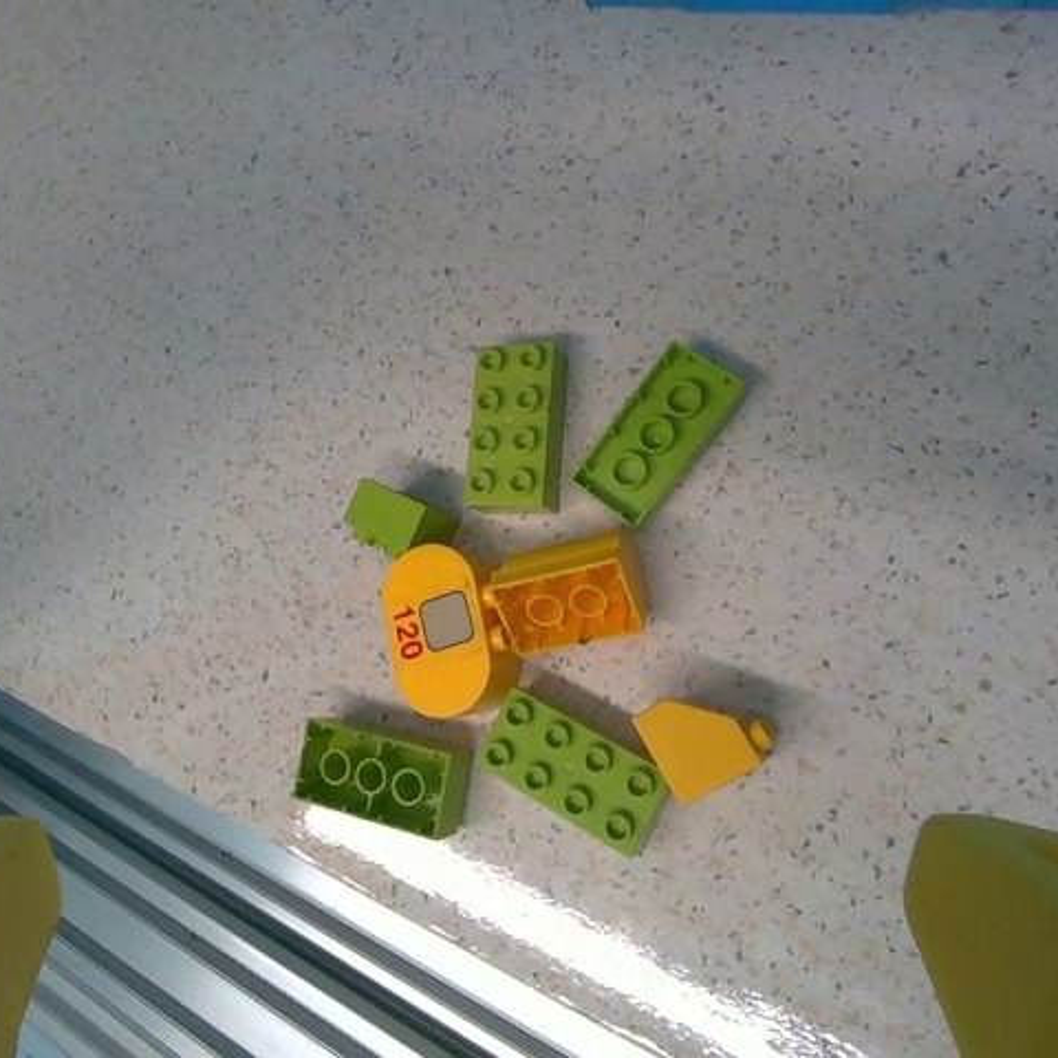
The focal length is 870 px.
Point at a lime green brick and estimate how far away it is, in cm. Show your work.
Location: (519, 380)
Endpoints: (511, 509), (522, 344)
Size in pixels = √((522 - 511)² + (509 - 344)²) = 165 px
Physical size ≈ 6.3 cm
Distance = focal length · physical size / size in pixels = 870 · 6.3 / 165 = 33.2 cm
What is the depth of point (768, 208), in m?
0.320
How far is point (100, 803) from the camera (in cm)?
40.7
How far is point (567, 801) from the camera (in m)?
0.294
